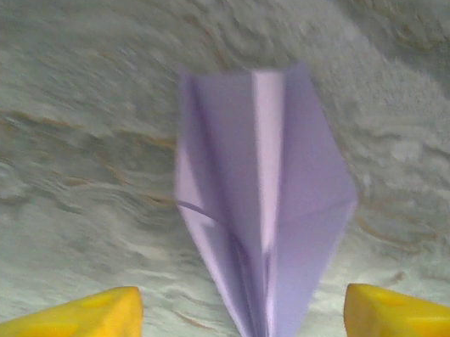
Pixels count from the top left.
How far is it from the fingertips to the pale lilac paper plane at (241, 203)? 109 mm.
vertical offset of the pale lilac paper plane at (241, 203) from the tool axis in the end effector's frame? Down: 28 mm.
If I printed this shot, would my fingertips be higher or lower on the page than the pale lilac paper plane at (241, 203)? Lower.
